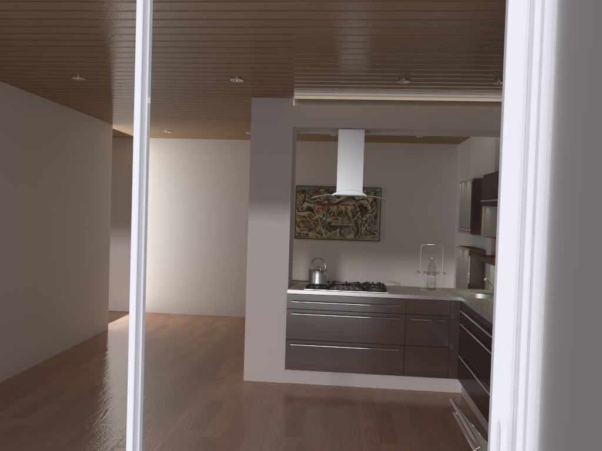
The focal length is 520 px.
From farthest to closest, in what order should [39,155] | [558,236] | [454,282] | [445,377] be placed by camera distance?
[454,282] → [39,155] → [445,377] → [558,236]

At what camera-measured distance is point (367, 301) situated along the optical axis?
481 centimetres

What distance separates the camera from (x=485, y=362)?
387 cm

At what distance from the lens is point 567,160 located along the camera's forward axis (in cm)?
139

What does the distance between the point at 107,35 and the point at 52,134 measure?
257 cm

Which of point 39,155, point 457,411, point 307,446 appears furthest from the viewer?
point 39,155

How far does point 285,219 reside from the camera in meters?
4.93

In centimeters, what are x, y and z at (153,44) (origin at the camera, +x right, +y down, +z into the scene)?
(-97, -119, 343)

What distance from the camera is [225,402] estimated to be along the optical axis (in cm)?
441

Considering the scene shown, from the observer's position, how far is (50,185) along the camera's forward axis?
17.8 feet

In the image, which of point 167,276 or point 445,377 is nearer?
point 445,377

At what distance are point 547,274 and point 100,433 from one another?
3414 millimetres

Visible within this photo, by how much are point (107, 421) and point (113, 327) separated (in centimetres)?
323

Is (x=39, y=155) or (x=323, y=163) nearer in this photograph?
(x=39, y=155)

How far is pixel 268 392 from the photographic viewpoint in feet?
15.4

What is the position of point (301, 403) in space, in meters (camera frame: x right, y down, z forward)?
(0.01, 1.52, 4.45)

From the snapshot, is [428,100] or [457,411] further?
[428,100]

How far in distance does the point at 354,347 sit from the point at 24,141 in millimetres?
3670

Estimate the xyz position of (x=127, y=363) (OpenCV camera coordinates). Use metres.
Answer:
(-1.80, 1.44, 5.41)

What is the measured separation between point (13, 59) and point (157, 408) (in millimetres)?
2914

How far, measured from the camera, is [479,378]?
403cm

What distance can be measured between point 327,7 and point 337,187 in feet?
7.79

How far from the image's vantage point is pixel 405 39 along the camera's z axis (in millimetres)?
3170
